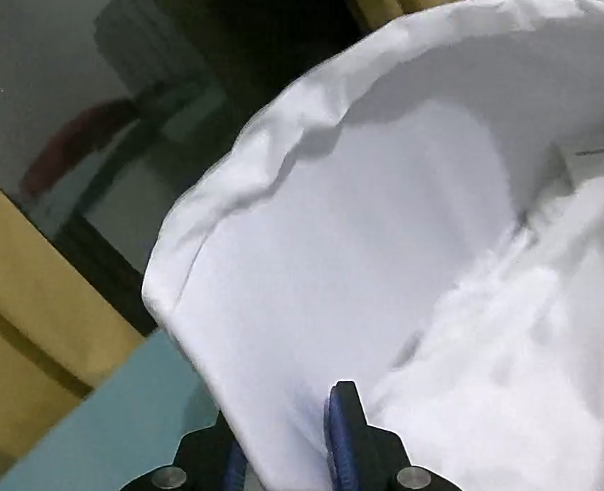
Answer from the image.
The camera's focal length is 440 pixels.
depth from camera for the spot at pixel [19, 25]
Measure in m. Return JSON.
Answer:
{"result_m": 0.502}
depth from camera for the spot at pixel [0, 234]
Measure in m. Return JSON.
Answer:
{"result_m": 0.252}
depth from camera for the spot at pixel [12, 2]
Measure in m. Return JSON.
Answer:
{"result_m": 0.488}
